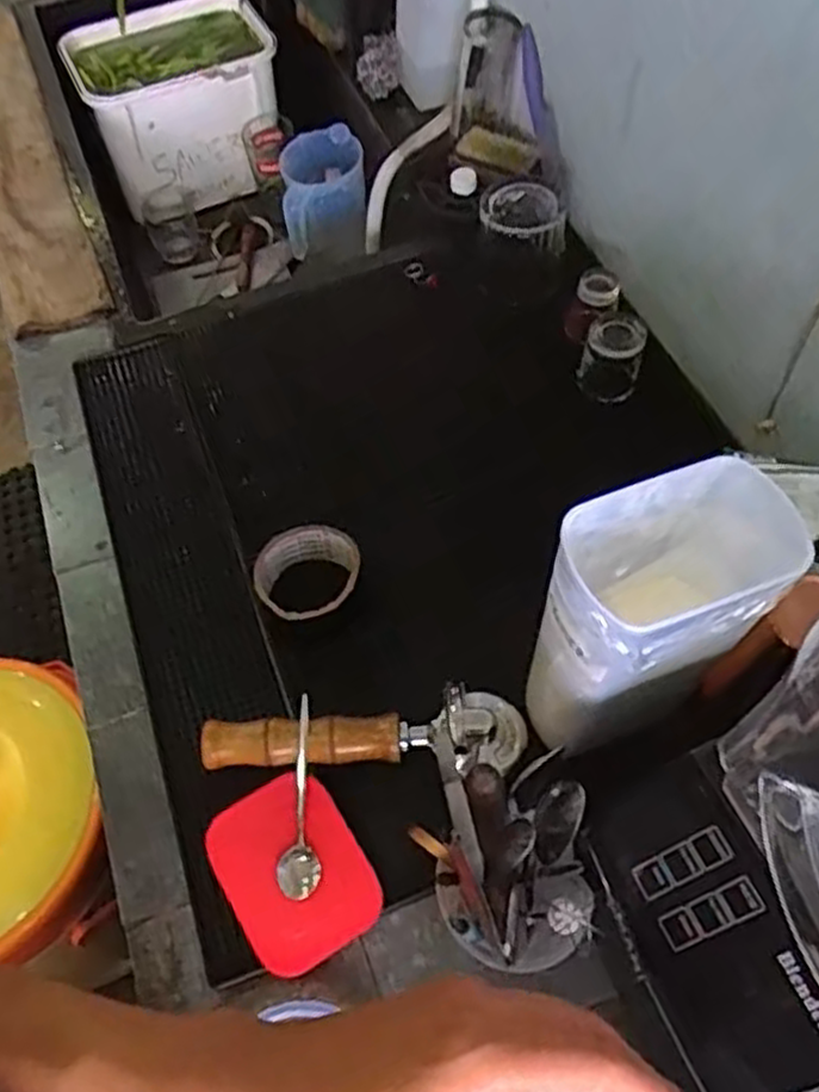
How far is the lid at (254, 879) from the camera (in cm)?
55.2
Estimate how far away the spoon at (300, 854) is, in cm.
56.7
